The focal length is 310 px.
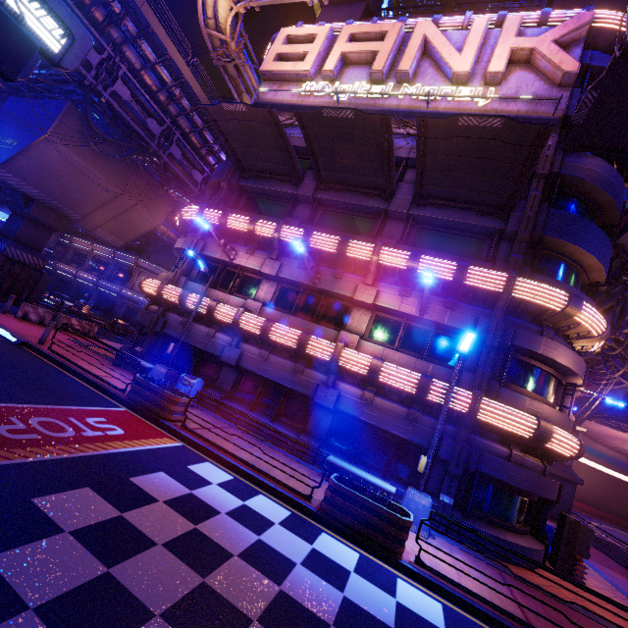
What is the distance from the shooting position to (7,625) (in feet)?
9.89

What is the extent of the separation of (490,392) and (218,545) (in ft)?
32.6

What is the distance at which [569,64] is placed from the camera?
498 inches

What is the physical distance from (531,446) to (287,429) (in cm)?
916

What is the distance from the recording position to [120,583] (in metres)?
3.96

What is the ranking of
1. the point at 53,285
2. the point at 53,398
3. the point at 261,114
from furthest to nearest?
1. the point at 53,285
2. the point at 261,114
3. the point at 53,398

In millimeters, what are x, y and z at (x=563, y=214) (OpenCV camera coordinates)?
(10078, -4019, 12672)

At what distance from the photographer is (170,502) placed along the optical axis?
20.2ft

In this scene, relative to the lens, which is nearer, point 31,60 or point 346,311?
point 31,60

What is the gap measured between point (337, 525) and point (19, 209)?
30453 millimetres

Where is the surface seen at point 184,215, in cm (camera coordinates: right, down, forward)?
(-737, -563, 1794)

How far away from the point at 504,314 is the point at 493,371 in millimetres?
2277

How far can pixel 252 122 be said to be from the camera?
46.9 ft

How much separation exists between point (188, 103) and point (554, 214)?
2492cm

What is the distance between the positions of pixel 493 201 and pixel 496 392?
7.72 metres

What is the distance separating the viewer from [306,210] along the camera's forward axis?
16.8 m

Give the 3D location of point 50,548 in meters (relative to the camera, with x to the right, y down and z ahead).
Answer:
(-3.40, 3.02, 4.05)

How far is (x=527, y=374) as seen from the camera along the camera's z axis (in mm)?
12117

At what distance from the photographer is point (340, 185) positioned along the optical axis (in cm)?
1577

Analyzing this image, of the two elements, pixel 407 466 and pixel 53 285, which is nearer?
pixel 407 466

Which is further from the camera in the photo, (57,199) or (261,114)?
(57,199)

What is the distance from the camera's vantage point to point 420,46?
1530 cm

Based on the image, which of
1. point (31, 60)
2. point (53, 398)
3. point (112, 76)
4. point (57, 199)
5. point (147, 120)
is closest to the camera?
point (31, 60)
